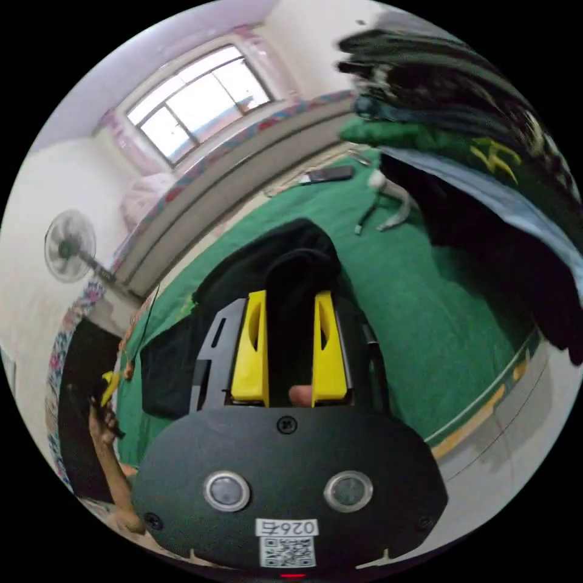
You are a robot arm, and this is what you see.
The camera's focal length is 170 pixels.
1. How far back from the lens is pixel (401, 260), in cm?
27.1 cm
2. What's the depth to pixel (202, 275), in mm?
595 mm
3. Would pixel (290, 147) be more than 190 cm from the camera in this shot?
no
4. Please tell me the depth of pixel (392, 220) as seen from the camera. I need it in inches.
12.8 in
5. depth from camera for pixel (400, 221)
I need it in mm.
314 mm
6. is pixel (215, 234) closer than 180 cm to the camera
yes
